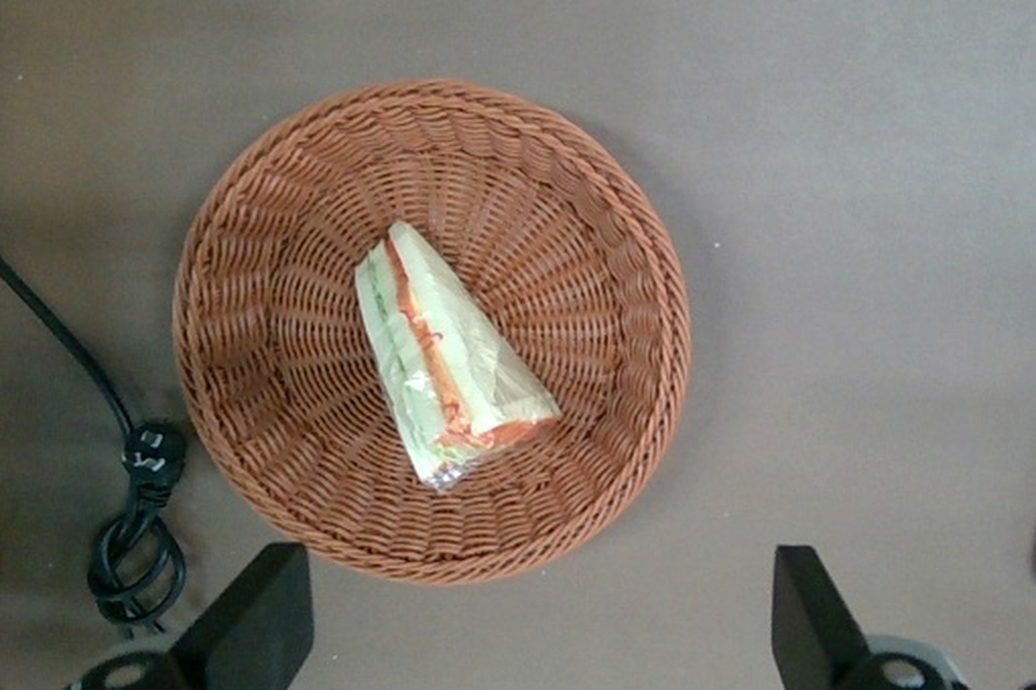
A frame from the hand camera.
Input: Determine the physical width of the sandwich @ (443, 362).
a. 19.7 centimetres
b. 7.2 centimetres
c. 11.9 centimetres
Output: b. 7.2 centimetres
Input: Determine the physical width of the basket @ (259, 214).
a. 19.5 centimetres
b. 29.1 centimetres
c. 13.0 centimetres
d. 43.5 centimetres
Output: b. 29.1 centimetres
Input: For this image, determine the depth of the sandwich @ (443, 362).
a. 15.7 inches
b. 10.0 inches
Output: a. 15.7 inches
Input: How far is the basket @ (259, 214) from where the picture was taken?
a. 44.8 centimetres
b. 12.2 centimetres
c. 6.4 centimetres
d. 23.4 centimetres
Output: a. 44.8 centimetres
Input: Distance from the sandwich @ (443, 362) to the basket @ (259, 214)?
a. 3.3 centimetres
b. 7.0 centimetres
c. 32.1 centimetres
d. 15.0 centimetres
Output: d. 15.0 centimetres
